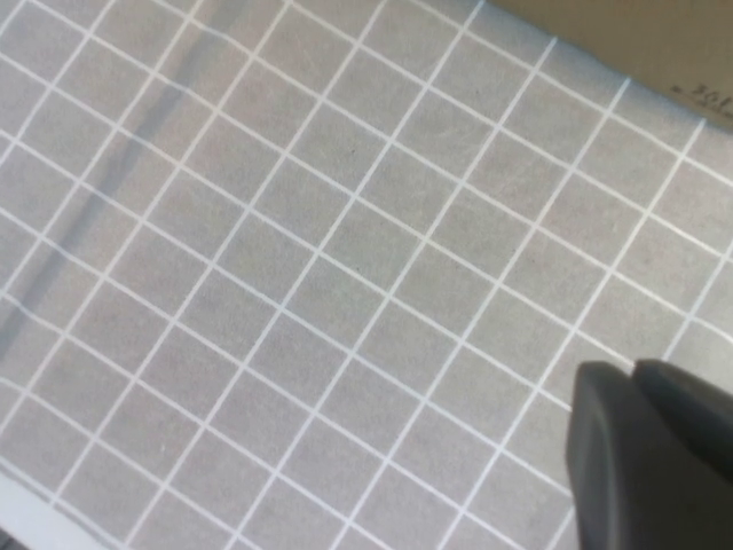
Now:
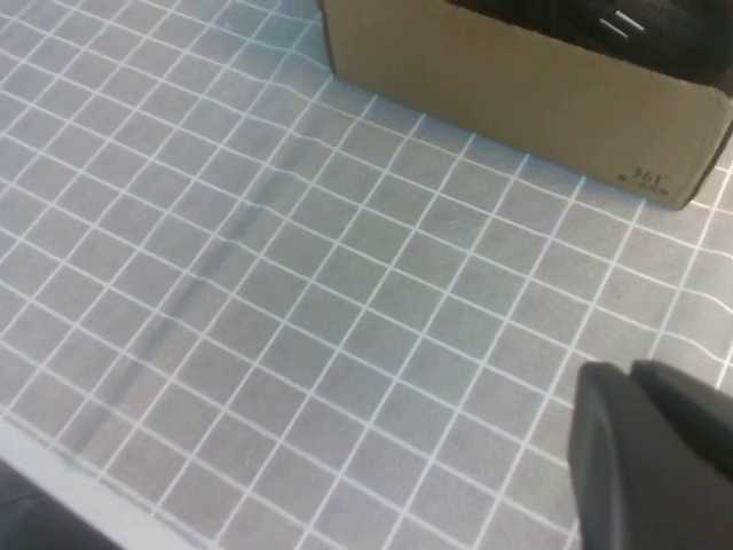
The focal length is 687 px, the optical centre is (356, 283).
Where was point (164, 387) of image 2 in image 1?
[56, 345]
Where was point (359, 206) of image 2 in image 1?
[317, 99]
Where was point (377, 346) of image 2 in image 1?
[330, 308]
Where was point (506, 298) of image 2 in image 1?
[502, 253]
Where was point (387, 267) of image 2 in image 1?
[351, 196]
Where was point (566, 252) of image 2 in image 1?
[589, 191]
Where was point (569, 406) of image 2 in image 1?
[562, 405]
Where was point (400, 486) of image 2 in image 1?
[347, 490]
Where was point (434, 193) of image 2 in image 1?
[423, 85]
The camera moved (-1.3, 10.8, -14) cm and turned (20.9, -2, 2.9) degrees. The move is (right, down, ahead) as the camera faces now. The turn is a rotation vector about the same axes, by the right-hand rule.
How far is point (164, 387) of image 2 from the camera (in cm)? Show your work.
Same point in image 1: (56, 345)
Lens distortion: small
With the camera's turn undone = (56, 345) rotated by (-20.9, 2, -2.9) degrees = (63, 633)
Shift in y = 633 - 387 = 246 px
Pixels from centre = 633 - 283 = 350 px
Depth = (focal length * move down - pixels from centre * move ahead) / shift = (687 * 10.8 - 350 * (-14)) / 246 = (7419.6 - (-4900)) / 246 = 12319.6 / 246 = 50.1 cm
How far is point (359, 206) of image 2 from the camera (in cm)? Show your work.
Same point in image 1: (317, 99)
Lens distortion: small
With the camera's turn undone = (317, 99) rotated by (-20.9, 2, -2.9) degrees = (339, 356)
Shift in y = 356 - 206 = 150 px
Pixels from centre = 356 - 283 = 73 px
Depth = (focal length * move down - pixels from centre * move ahead) / shift = (687 * 10.8 - 73 * (-14)) / 150 = (7419.6 - (-1022)) / 150 = 8441.6 / 150 = 56.3 cm
